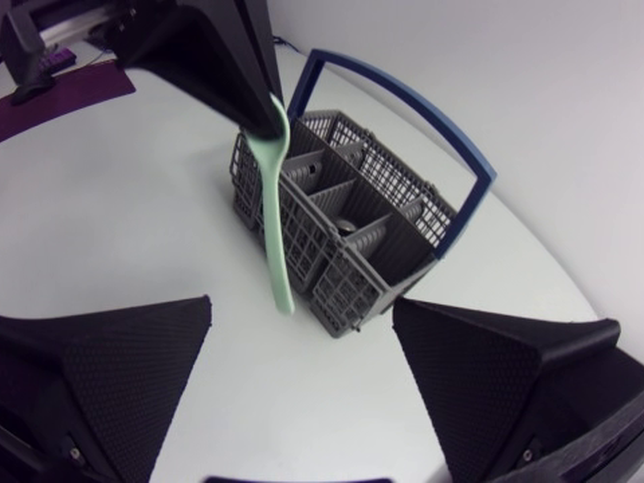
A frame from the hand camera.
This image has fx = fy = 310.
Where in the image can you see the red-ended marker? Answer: Not in view.
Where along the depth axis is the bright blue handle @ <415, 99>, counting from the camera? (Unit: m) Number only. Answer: 0.209
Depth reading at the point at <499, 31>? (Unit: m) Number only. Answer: 0.441
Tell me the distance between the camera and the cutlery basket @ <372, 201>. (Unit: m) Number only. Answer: 0.291
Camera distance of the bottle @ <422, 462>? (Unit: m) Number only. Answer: No bottle in this image.
